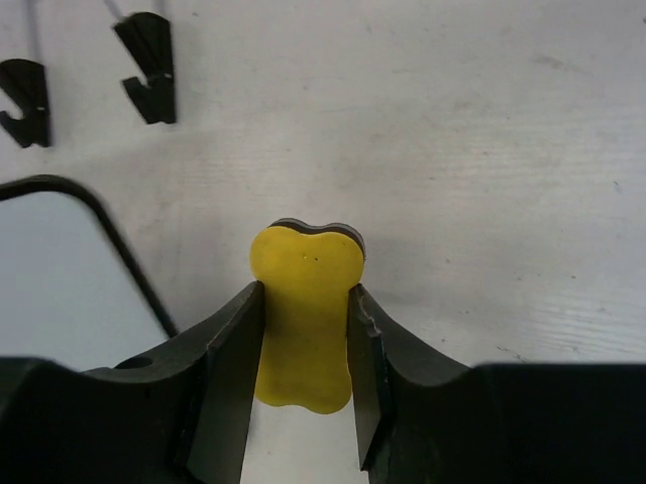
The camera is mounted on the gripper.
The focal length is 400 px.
Operator: Relative to the gripper, how far over to the left or right is the yellow bone-shaped sponge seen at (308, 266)? Reply in plain English.
Robot: The arm's lateral step to align the jaws with the yellow bone-shaped sponge is 1 mm to the right.
